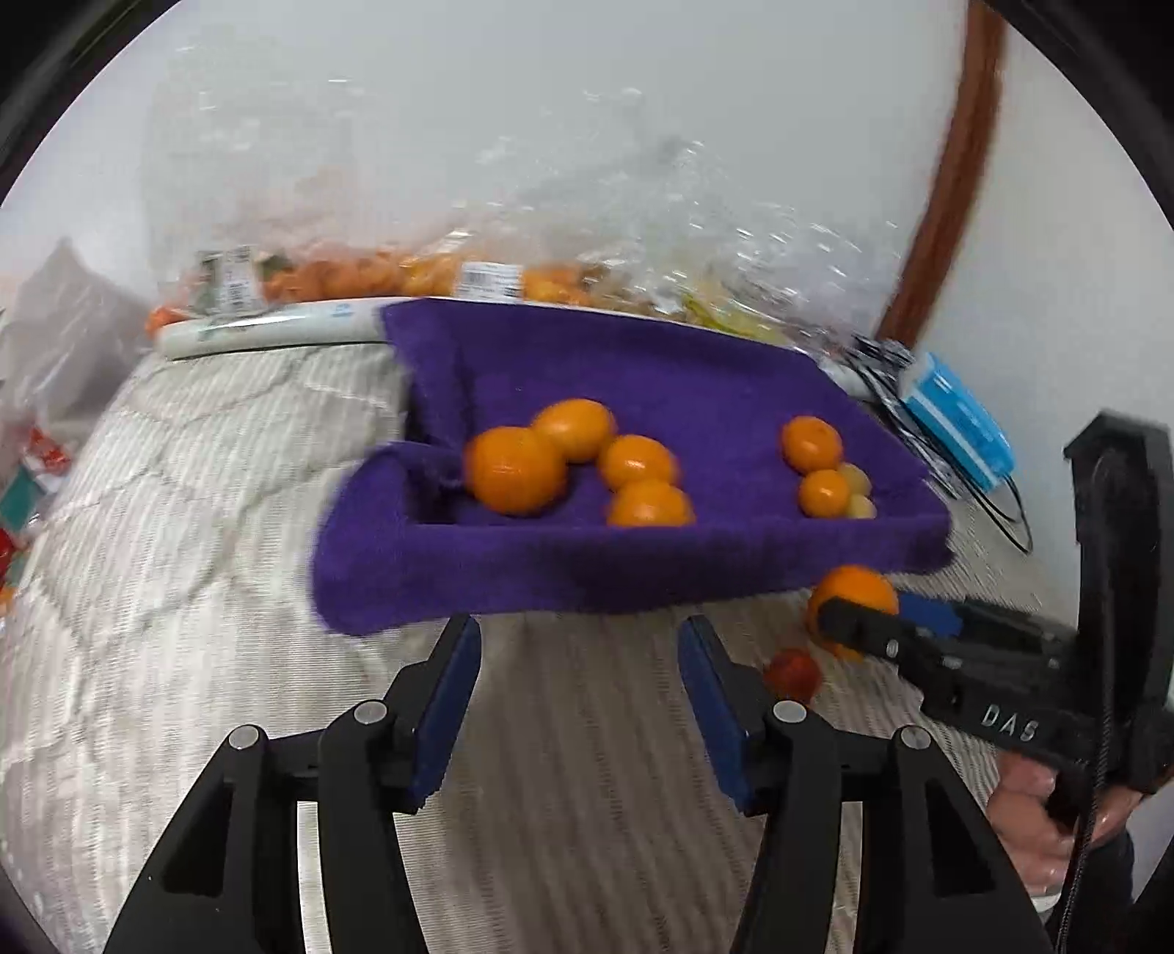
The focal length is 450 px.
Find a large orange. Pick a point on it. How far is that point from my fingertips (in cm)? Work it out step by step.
Where the fingertips would meet: pixel (578, 627), depth ≈ 13.1 cm
Large orange: pixel (515, 472), depth ≈ 18.3 cm
Forward = object depth - fingertip depth = 18.3 - 13.1 = 5.2 cm
Right of the fingertips ≈ -2.6 cm
Down from the fingertips ≈ -5.0 cm
Distance = √(forward² + right² + down²) = √(5.2² + (-2.6)² + (-5.0)²) = 7.7 cm
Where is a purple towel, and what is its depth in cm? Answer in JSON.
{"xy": [409, 548], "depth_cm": 14.1}
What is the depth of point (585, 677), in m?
0.160
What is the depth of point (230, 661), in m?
0.126
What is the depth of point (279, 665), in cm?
13.2
